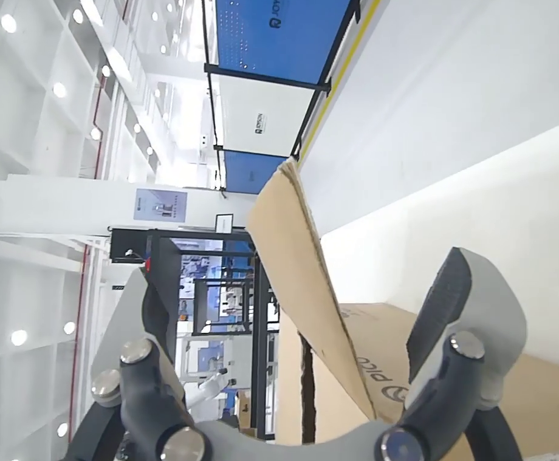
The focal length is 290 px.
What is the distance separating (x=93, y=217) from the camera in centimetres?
372.0

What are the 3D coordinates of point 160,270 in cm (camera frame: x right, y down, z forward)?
(-35.1, 12.0, 89.6)

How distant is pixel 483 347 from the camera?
0.06 meters

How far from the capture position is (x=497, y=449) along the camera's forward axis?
0.208 ft

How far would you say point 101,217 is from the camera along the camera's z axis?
3.72 meters

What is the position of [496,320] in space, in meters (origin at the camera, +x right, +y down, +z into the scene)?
(0.053, 0.023, 0.066)

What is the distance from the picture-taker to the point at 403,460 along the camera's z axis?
0.06 metres

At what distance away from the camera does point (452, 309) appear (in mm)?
74

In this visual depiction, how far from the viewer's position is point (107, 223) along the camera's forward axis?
12.208 feet

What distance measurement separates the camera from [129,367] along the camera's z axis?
0.07 meters

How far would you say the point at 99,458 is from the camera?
0.219 feet

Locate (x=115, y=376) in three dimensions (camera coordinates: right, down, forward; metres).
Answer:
(-0.040, 0.035, 0.074)
